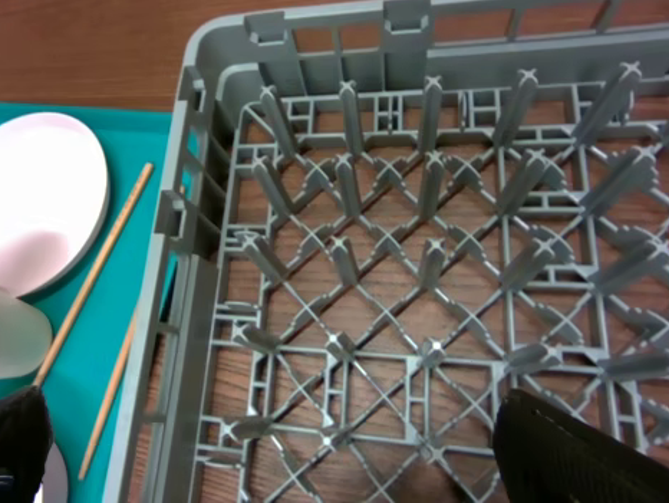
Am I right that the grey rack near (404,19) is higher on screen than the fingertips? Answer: Yes.
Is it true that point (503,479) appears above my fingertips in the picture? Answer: No.
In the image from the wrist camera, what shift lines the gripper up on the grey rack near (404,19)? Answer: 9cm right; 8cm up.
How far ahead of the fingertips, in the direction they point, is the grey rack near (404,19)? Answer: Roughly 27cm.
